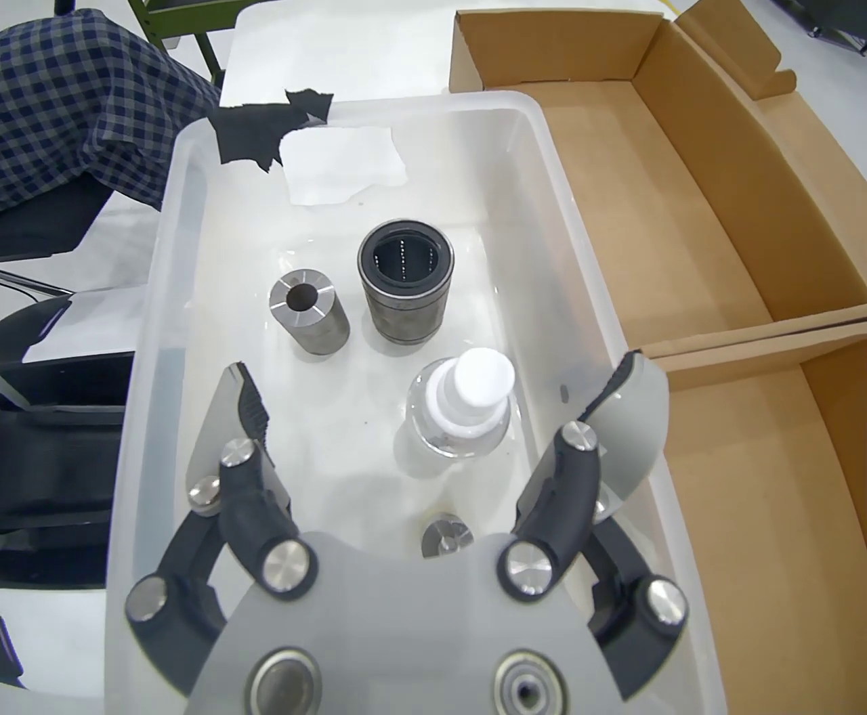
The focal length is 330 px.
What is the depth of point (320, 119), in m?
0.172
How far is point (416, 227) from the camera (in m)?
0.180
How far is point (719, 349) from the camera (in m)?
0.158
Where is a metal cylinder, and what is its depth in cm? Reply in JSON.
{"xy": [404, 259], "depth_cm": 19.1}
